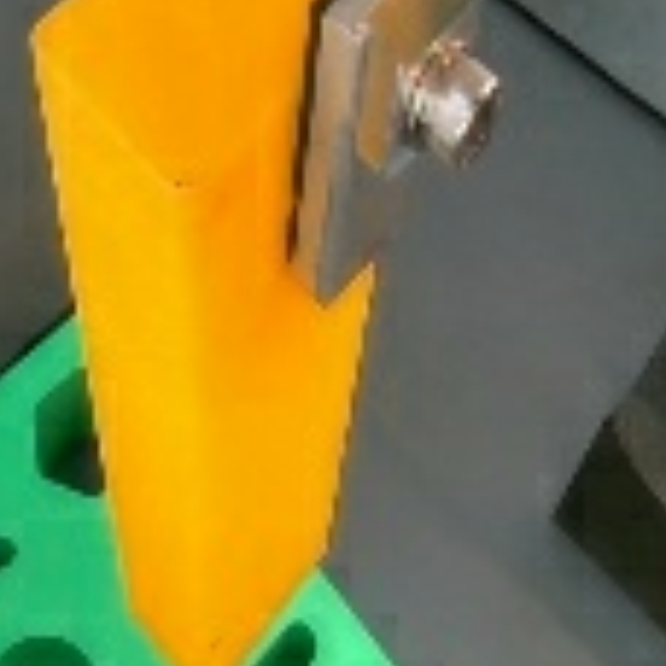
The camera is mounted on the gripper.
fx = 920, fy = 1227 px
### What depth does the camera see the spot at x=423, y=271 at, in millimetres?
Its depth is about 545 millimetres.

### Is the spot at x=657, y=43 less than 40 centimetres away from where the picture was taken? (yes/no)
No.

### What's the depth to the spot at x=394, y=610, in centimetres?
Roughly 45 centimetres from the viewpoint.

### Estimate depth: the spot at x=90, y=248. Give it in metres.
Maybe 0.14 metres.

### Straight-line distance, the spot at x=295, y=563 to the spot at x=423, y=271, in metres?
approx 0.32 metres

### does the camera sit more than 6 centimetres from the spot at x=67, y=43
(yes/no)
Yes.

